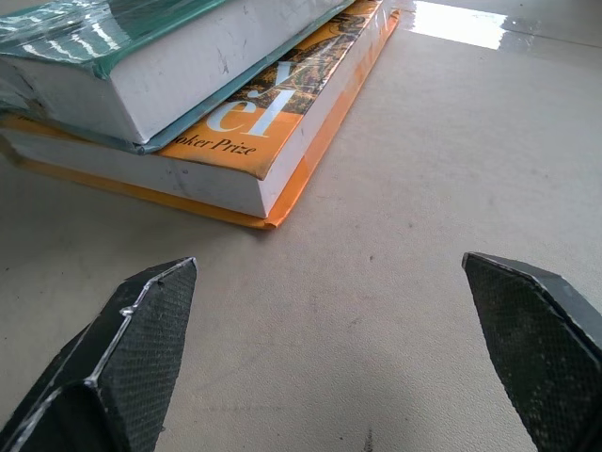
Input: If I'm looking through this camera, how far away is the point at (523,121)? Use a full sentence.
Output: As far as I can tell, the point at (523,121) is 19.1 cm from the camera.
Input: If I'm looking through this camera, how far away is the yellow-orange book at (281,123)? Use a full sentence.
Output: As far as I can tell, the yellow-orange book at (281,123) is 15.9 cm from the camera.
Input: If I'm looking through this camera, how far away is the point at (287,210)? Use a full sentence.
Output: As far as I can tell, the point at (287,210) is 15.9 cm from the camera.
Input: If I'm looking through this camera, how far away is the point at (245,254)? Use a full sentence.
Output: As far as I can tell, the point at (245,254) is 14.7 cm from the camera.
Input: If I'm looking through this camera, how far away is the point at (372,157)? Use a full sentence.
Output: As far as I can tell, the point at (372,157) is 18.0 cm from the camera.
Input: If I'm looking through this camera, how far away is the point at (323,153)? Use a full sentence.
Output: As far as I can tell, the point at (323,153) is 18.4 cm from the camera.
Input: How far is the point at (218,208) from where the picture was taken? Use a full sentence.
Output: From where the picture was taken, the point at (218,208) is about 16.4 cm away.
